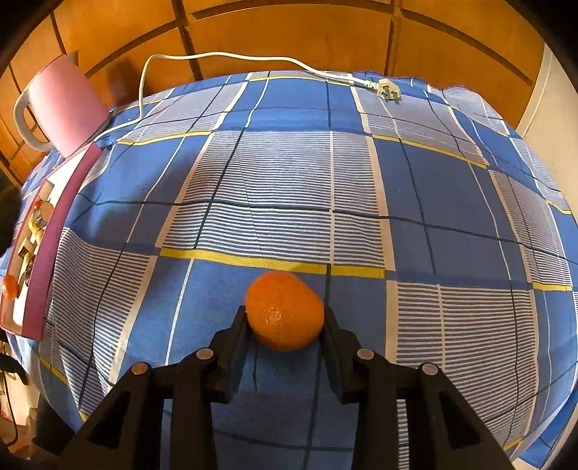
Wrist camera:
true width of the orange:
4.0cm
